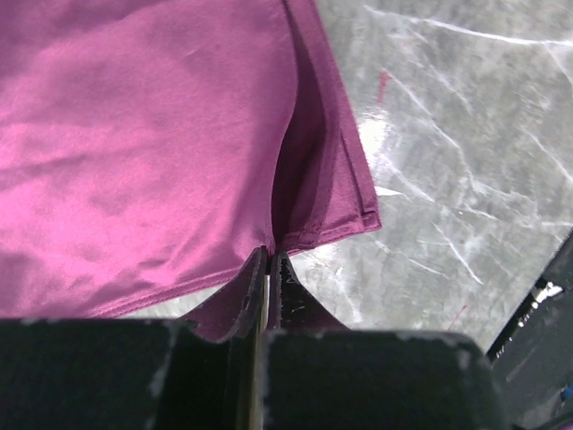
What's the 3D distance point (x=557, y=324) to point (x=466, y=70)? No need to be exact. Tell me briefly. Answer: 7 inches or so.
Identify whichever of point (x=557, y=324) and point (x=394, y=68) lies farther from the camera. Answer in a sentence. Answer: Point (x=557, y=324) is further.
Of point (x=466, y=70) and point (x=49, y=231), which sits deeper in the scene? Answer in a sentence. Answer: Point (x=49, y=231) is further.
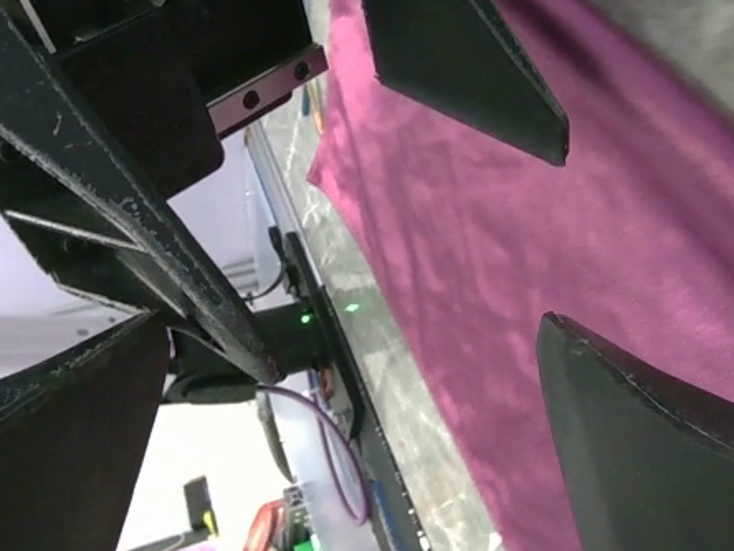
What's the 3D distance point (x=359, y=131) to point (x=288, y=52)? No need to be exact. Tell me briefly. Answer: 7 inches or so.
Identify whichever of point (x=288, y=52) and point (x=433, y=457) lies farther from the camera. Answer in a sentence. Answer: Point (x=433, y=457) is further.
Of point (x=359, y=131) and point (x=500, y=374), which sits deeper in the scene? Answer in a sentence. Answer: Point (x=359, y=131) is further.
